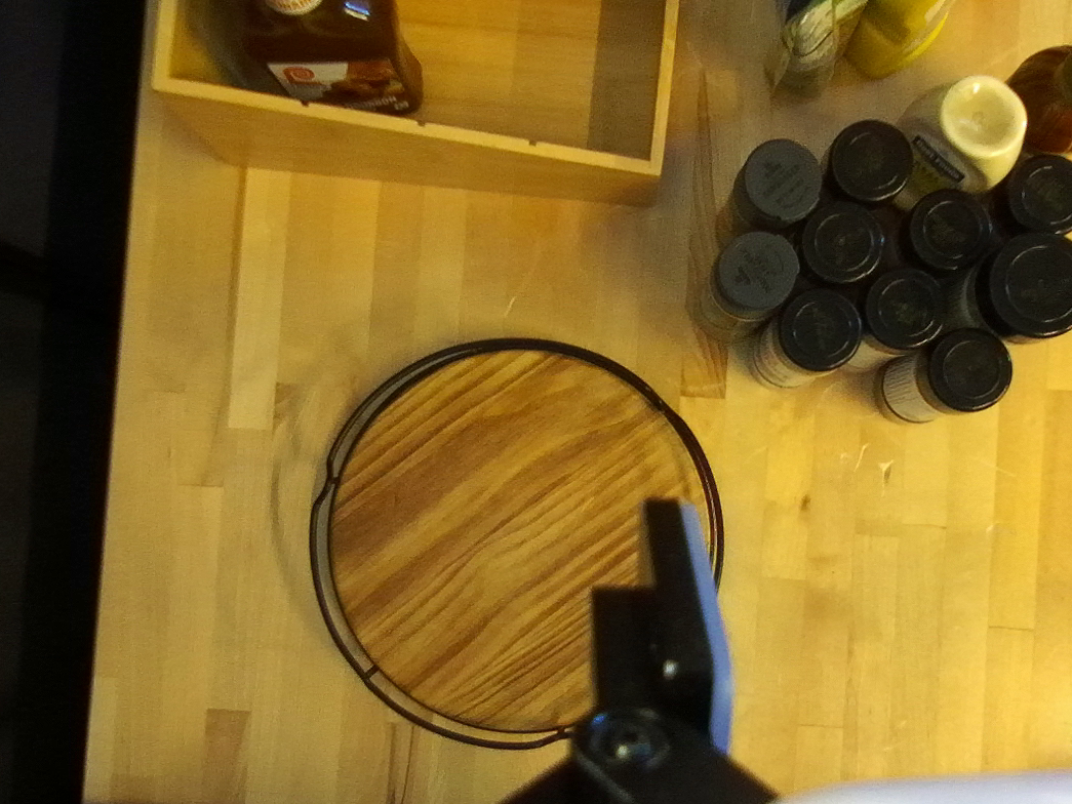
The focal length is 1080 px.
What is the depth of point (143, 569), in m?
0.68
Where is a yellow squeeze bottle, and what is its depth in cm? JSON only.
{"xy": [890, 27], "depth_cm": 61.3}
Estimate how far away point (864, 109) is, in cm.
67.4
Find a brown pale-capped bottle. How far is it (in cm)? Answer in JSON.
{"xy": [1068, 81], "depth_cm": 53.6}
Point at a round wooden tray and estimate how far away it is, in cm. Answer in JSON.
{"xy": [508, 450], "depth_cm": 64.8}
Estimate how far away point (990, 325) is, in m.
0.56
